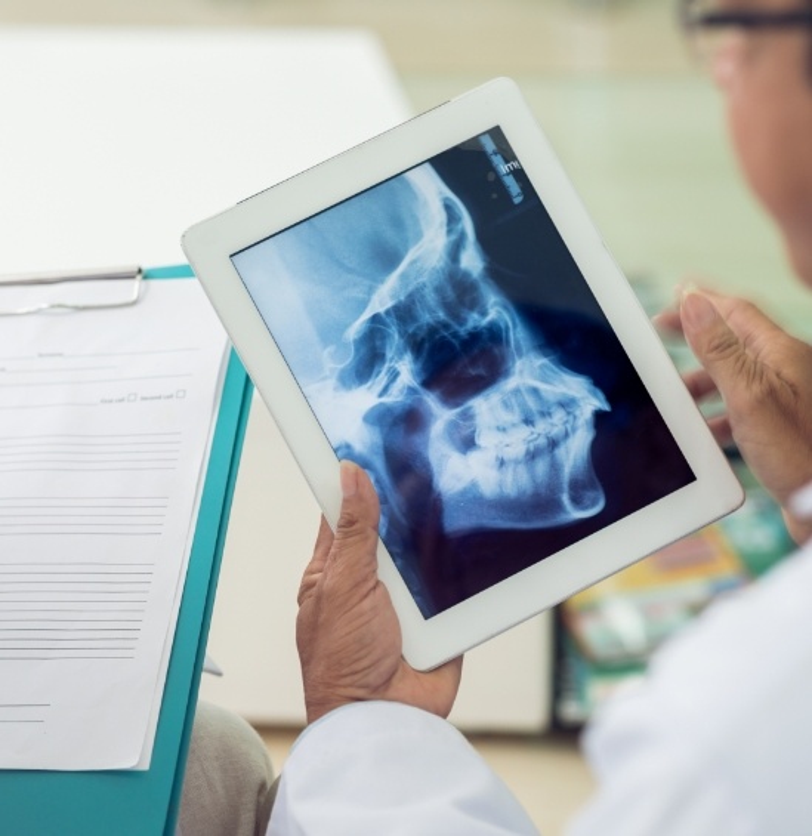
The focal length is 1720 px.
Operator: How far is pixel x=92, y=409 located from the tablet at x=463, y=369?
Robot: 19.1 centimetres.
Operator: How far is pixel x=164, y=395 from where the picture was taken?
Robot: 87.7 centimetres.
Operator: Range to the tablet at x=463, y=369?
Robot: 84.7 centimetres.
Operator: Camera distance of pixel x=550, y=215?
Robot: 86.6 centimetres.
